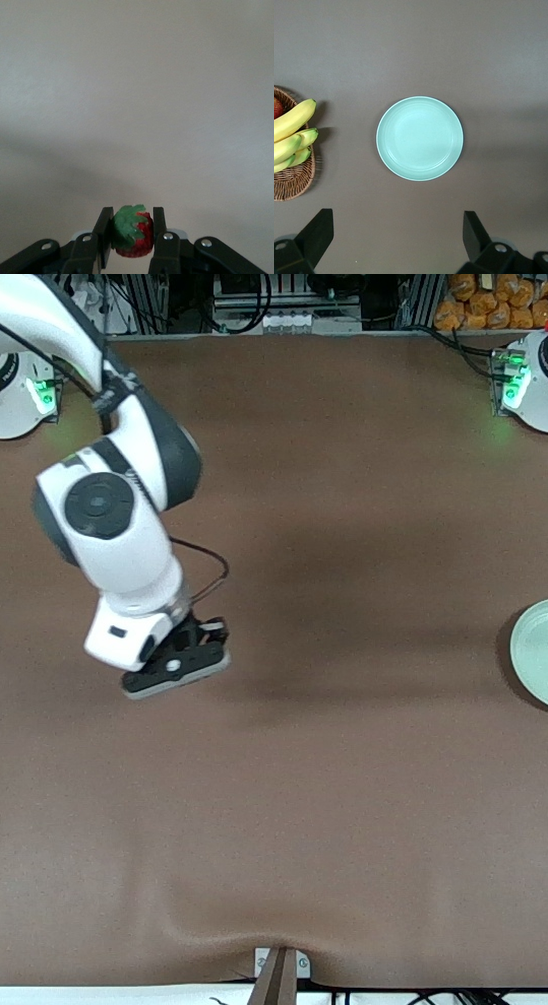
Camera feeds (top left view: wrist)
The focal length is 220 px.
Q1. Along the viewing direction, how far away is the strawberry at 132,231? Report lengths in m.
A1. 0.125m.

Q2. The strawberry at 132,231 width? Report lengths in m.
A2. 0.026m.

